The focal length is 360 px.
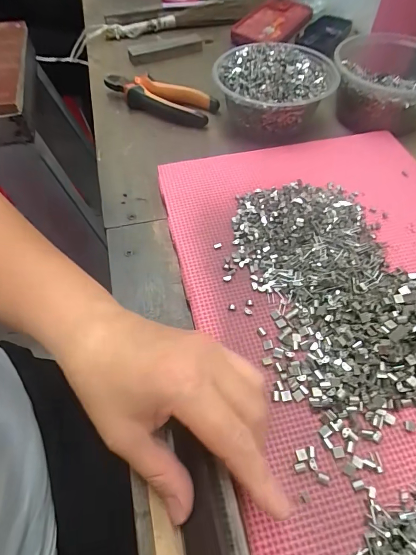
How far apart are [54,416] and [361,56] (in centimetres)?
54.6

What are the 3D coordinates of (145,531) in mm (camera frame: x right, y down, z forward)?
(-36, 148, 207)

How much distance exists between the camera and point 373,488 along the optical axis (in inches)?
8.06

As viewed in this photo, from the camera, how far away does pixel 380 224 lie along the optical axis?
1.054 feet

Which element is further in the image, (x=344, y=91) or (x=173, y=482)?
(x=344, y=91)

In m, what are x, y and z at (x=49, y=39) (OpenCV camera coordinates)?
(-0.406, -0.608, 0.911)

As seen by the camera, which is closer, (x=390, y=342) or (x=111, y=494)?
(x=390, y=342)

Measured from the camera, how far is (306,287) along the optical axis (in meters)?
0.274

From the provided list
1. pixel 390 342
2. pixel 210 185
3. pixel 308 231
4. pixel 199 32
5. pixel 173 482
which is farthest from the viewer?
pixel 199 32

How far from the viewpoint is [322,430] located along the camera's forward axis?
8.74 inches

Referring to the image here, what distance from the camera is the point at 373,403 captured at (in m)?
0.231

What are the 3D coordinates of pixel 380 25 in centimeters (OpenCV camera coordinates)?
(21.5, -31.4, 44.4)

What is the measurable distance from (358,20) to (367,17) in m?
0.013

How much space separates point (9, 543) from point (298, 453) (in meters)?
0.204

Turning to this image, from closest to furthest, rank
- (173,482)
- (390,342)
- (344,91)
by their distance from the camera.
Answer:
(173,482), (390,342), (344,91)

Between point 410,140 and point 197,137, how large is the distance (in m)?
0.251

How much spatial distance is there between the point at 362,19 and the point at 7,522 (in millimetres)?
726

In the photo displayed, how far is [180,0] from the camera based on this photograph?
65.4cm

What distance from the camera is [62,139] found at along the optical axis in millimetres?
967

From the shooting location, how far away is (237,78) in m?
0.380

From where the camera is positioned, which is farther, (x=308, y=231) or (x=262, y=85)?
(x=262, y=85)

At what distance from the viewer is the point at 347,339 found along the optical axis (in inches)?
9.65

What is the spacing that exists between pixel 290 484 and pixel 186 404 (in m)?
0.092
